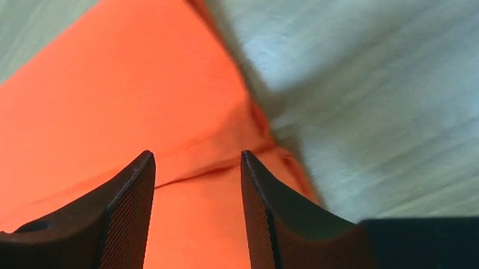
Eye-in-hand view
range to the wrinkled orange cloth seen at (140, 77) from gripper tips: 65 millimetres.
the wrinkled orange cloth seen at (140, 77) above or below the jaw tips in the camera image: Above.
